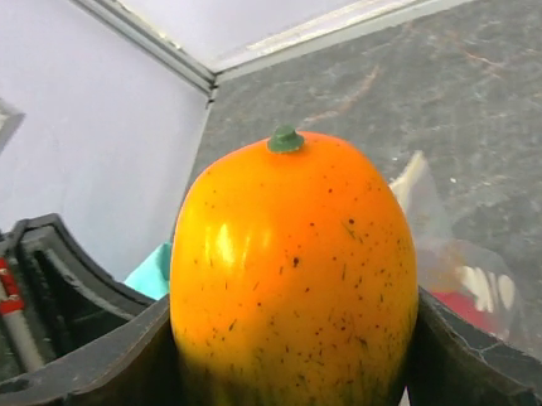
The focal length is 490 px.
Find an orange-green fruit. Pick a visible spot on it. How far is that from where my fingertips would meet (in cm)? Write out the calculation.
Where the fingertips would meet: at (300, 289), depth ≈ 14.9 cm
Orange-green fruit: at (294, 285), depth ≈ 9.1 cm
Forward = object depth - fingertip depth = 9.1 - 14.9 = -5.8 cm
Right of the fingertips ≈ 0.0 cm
Down from the fingertips ≈ -0.7 cm
Straight-line distance = √(forward² + right² + down²) = √((-5.8)² + 0.0² + (-0.7)²) = 5.8 cm
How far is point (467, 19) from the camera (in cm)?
54.6
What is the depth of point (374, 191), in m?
0.101
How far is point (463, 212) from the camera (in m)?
0.465
